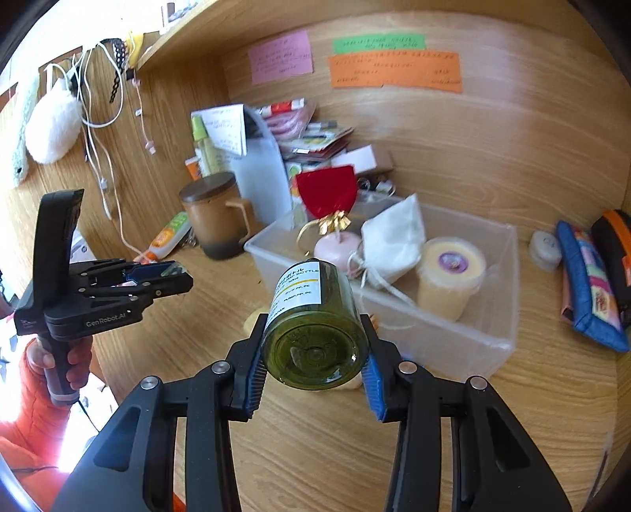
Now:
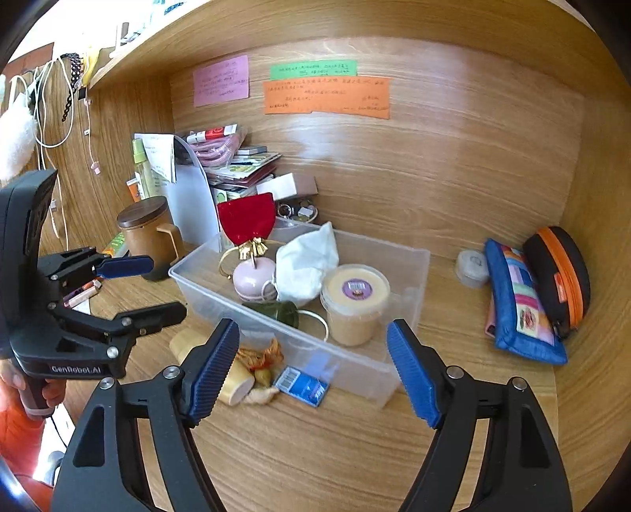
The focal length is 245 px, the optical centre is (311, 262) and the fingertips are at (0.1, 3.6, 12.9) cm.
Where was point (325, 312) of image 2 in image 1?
[416, 287]
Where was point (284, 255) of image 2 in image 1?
[371, 228]
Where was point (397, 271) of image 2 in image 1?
[485, 246]
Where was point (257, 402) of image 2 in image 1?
[345, 388]
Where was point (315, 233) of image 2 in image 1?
[401, 205]
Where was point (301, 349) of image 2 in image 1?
[389, 329]
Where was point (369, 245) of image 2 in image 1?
[453, 220]
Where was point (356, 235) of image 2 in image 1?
[441, 209]
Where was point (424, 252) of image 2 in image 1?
[509, 228]
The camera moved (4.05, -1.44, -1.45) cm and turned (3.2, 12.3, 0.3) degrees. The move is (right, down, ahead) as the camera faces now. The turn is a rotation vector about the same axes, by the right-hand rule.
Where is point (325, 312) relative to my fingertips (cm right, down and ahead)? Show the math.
Match in image 1: (416, 287)
Lens distortion: too large to triangulate
Estimated depth: about 27.2 cm
Right of the camera: about 1.5 cm
Down from the camera: about 5.7 cm
From the fingertips = (right, down, depth) - fingertips = (1.5, 5.7, 27.2) - (0.1, 3.6, 12.9) = (1.4, 2.1, 14.3) cm
Is that point where the fingertips would close? no
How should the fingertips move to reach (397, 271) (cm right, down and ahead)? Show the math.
Match in image 1: (485, 246)
Lens distortion: too large to triangulate
Estimated depth: about 28.6 cm
Right of the camera: about 10.5 cm
Down from the camera: about 1.2 cm
From the fingertips = (right, down, depth) - fingertips = (10.5, 1.2, 28.6) - (0.1, 3.6, 12.9) = (10.4, -2.4, 15.7) cm
Is that point where the fingertips would close? no
